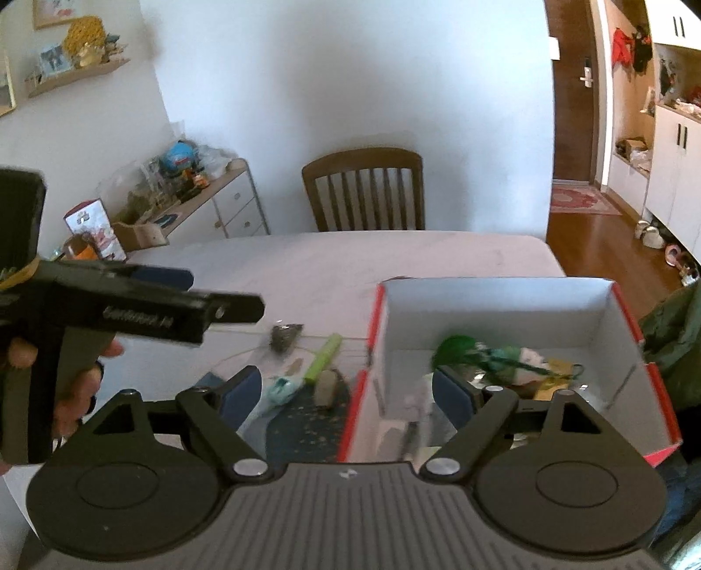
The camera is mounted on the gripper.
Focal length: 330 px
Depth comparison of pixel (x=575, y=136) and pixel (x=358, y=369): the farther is pixel (x=575, y=136).
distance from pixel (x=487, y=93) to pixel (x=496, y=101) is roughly 45 millimeters
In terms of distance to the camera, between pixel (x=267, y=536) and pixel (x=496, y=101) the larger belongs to pixel (x=496, y=101).
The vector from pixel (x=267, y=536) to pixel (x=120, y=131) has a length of 1463 millimeters.
